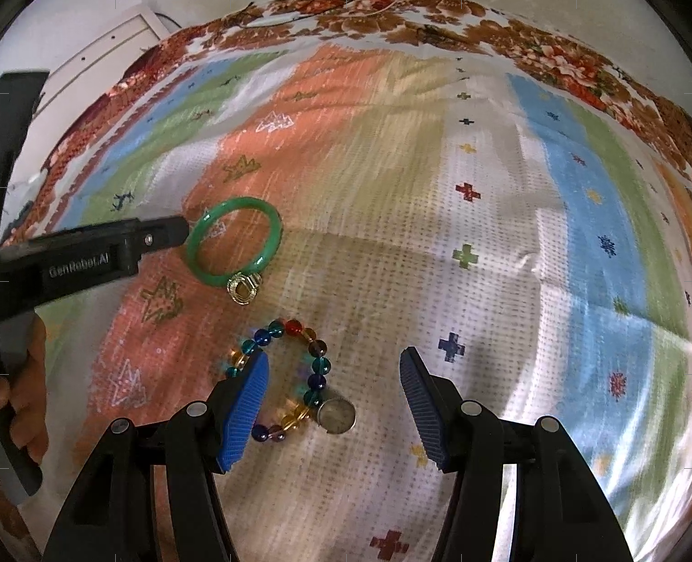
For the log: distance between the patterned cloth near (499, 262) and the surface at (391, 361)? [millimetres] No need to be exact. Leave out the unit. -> 93
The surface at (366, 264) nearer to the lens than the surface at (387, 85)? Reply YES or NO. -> YES.
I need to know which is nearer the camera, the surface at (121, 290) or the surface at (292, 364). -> surface at (292, 364)
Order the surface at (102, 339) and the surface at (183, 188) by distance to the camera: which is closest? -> surface at (102, 339)
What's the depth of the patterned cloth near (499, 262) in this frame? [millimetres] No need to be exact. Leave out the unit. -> 160
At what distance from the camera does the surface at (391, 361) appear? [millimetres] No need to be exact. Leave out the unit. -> 143
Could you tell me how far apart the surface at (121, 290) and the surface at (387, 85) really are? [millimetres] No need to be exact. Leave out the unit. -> 357
